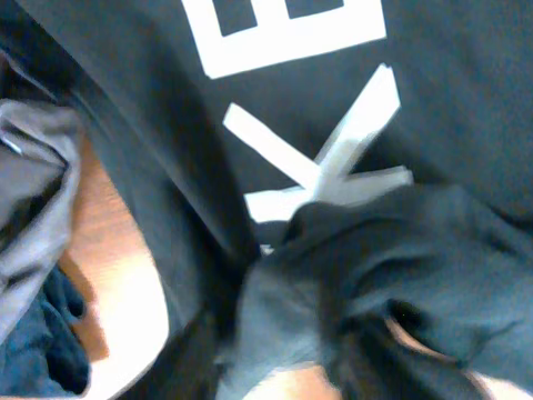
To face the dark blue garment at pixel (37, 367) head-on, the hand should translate 5.9 inches left and 4.7 inches down.
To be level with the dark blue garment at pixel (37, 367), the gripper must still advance 3.3 inches.
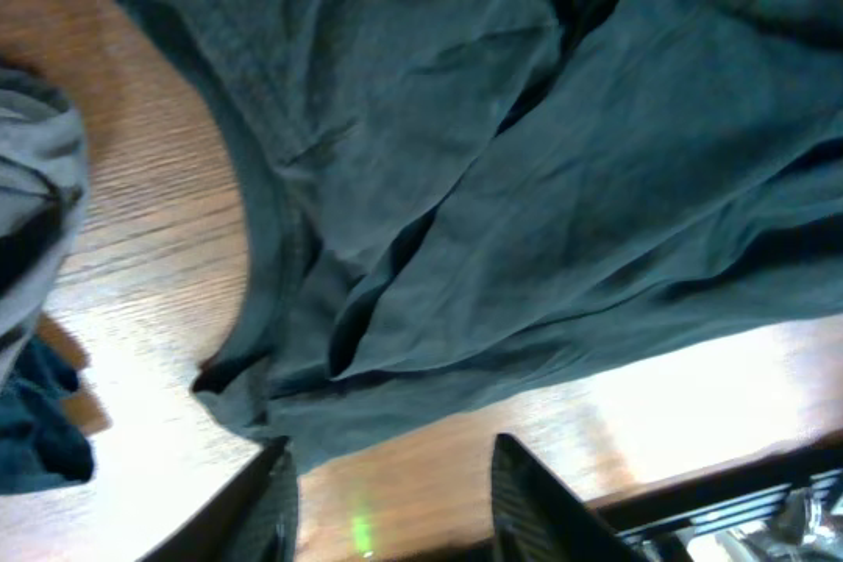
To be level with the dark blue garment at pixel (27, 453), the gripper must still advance 3.6 inches.
